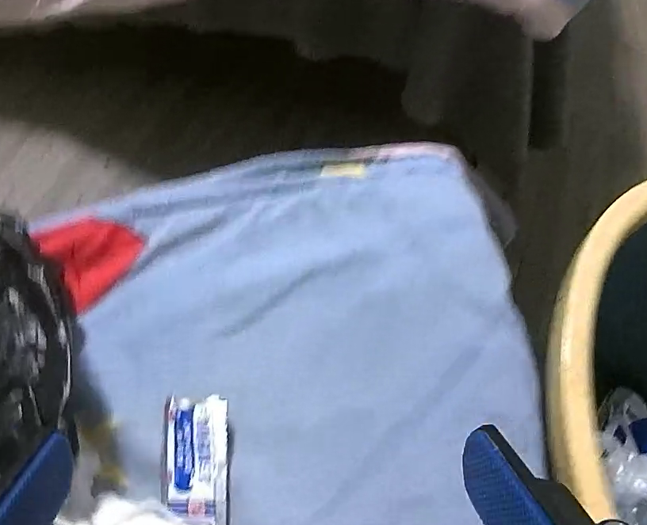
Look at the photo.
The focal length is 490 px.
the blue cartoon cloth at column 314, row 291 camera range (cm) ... 23
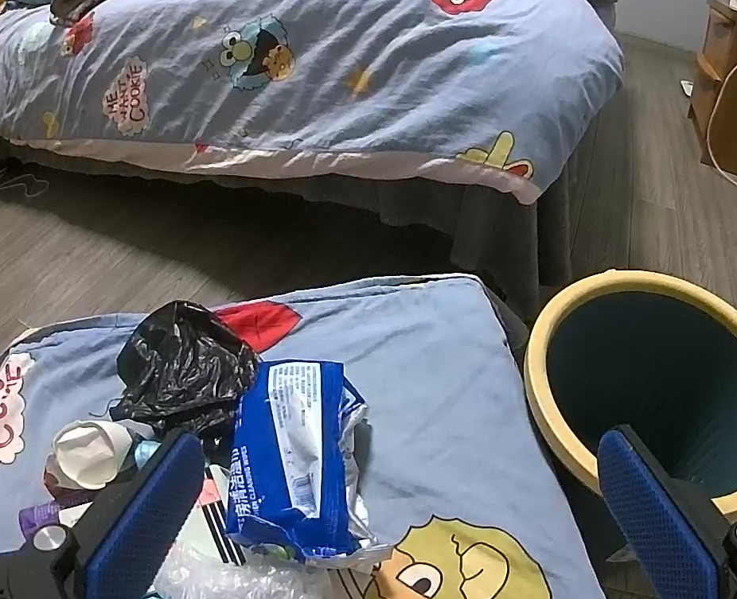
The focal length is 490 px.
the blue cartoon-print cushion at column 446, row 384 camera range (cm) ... 39
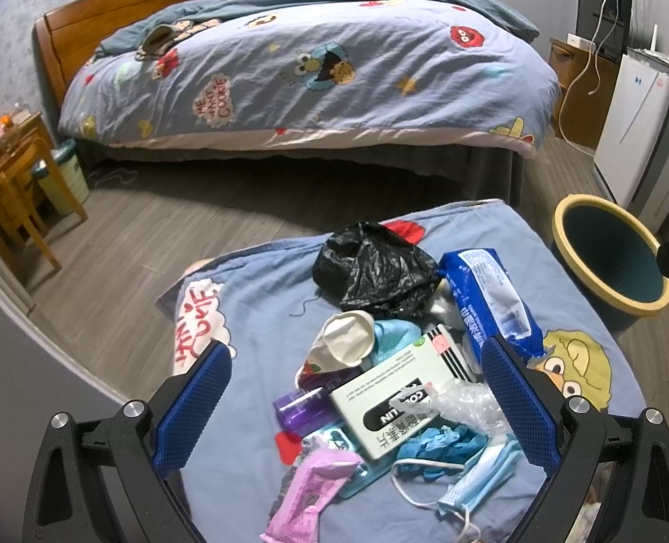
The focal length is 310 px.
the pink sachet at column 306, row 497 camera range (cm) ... 21
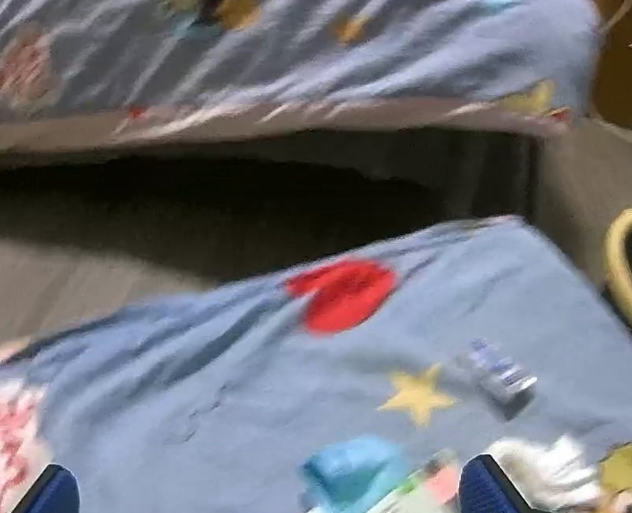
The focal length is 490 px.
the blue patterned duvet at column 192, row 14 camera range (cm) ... 59
